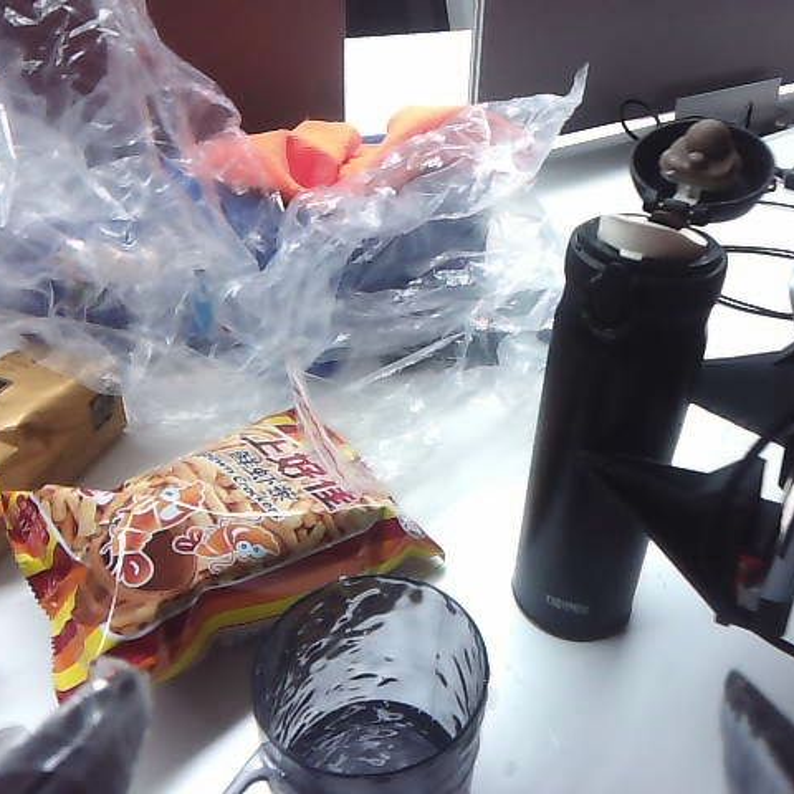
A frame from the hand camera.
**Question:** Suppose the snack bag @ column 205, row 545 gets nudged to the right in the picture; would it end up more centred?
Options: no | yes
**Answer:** yes

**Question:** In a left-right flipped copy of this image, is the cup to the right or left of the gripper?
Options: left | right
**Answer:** right

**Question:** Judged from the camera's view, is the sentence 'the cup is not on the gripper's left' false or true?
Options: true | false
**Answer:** false

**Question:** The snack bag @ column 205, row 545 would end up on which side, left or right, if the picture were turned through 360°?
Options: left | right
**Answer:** left

